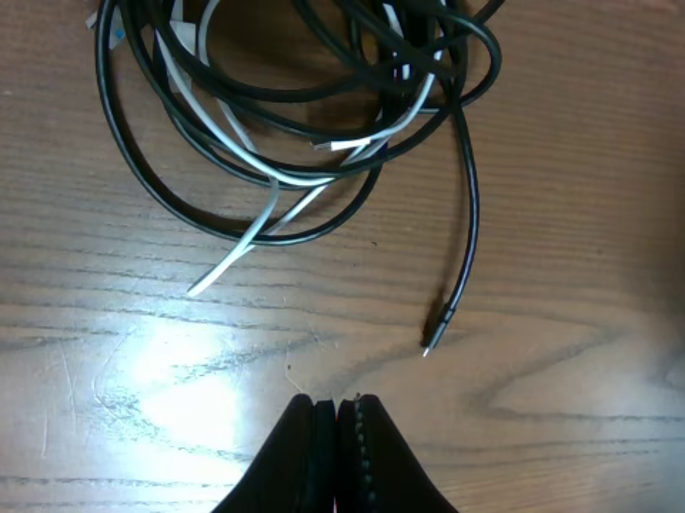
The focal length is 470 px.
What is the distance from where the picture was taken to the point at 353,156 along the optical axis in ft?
0.640

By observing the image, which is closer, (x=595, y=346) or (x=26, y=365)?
(x=26, y=365)

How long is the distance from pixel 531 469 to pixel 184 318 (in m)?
0.243

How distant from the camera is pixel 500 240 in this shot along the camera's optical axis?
24.5cm

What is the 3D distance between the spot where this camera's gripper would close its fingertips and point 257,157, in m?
0.114

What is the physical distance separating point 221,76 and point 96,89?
5.5 cm

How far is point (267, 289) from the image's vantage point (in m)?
0.216

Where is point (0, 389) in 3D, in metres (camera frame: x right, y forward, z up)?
(-0.146, 0.194, -0.057)

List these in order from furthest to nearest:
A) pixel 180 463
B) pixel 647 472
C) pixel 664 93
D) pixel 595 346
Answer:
pixel 647 472 → pixel 595 346 → pixel 664 93 → pixel 180 463

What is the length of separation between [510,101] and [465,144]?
0.033 m

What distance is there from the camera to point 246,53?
7.33 inches

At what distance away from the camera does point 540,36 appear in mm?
220

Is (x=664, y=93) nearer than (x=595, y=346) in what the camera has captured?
Yes

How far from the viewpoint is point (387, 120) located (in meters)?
0.195

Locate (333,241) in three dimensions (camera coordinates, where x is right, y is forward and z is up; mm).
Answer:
(-5, 218, 7)

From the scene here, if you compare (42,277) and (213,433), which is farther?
(213,433)

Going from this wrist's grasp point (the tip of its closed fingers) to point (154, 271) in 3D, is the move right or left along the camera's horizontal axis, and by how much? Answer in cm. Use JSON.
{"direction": "left", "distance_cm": 7.9}

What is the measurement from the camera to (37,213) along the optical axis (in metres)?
0.180

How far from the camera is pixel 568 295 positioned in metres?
0.270

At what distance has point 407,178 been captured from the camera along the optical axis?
0.221m

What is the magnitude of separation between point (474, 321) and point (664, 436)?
0.658ft

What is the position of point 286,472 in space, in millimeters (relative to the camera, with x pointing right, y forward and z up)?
(-8, 63, -30)

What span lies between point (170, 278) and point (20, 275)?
0.058 meters

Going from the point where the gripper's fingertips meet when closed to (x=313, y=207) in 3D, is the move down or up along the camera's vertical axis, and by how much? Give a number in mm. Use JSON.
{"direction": "up", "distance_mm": 56}

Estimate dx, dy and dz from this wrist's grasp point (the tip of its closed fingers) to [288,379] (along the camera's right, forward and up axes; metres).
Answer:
(-0.025, 0.137, -0.028)

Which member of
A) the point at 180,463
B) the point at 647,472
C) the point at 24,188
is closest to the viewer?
the point at 24,188

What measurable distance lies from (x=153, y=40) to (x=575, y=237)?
0.230 meters
